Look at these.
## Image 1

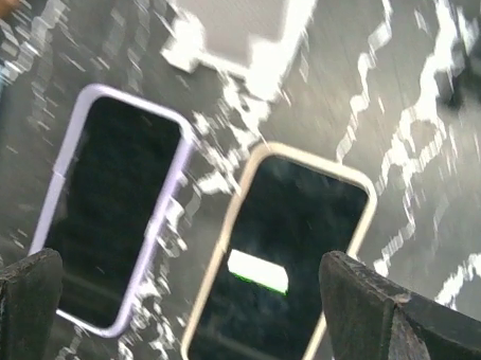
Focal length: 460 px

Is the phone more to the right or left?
left
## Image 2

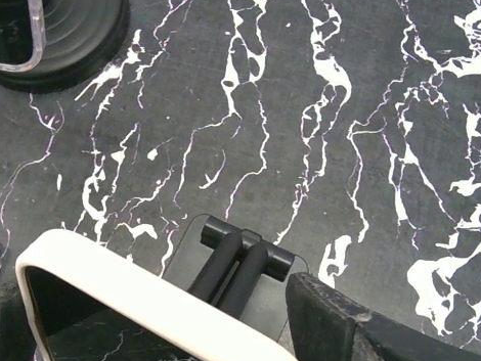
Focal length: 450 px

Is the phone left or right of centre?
left
